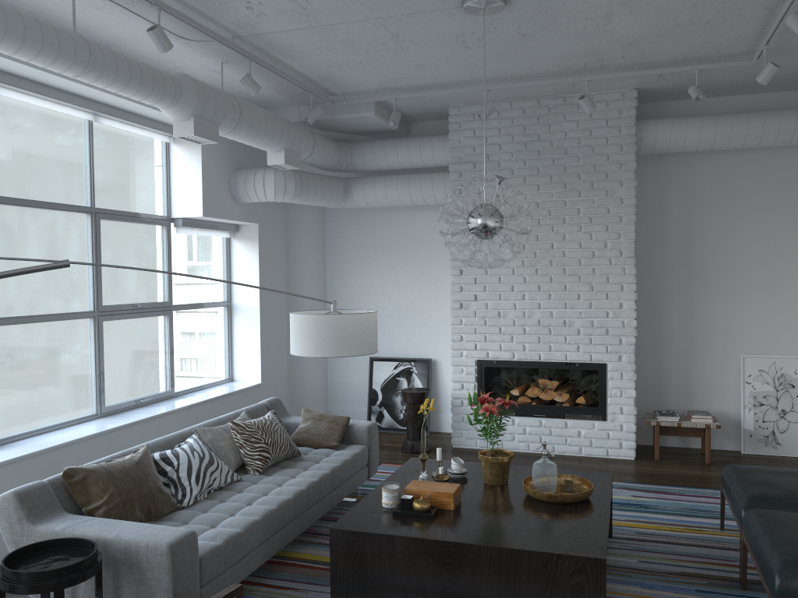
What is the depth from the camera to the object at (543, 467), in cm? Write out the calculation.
Edge pixels: (545, 442), (544, 492)
Actual span across the line of sight ≈ 28.0 cm
Span in pixels = √((545 − 544)² + (492 − 442)²) = 50 px
Focal length ≈ 690 px
Distance from the camera = focal length × actual span ÷ span in pixels = 690 × 28.0 ÷ 50 = 386.4 cm
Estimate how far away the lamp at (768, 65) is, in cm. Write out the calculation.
Edge pixels: (766, 46), (758, 83)
Actual span across the line of sight ≈ 25.4 cm
Span in pixels = √((766 − 758)² + (83 − 46)²) = 38 px
Distance from the camera = focal length × actual span ÷ span in pixels = 690 × 25.4 ÷ 38 = 461.2 cm
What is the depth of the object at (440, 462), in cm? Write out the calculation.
Edge pixels: (437, 447), (443, 474)
Actual span across the line of sight ≈ 17.0 cm
Span in pixels = √((443 − 437)² + (474 − 447)²) = 28 px
Distance from the camera = focal length × actual span ÷ span in pixels = 690 × 17.0 ÷ 28 = 418.9 cm
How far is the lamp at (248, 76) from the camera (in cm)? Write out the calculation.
Edge pixels: (249, 59), (260, 89)
Actual span across the line of sight ≈ 22.0 cm
Span in pixels = √((260 − 249)² + (89 − 59)²) = 32 px
Distance from the camera = focal length × actual span ÷ span in pixels = 690 × 22.0 ÷ 32 = 474.4 cm
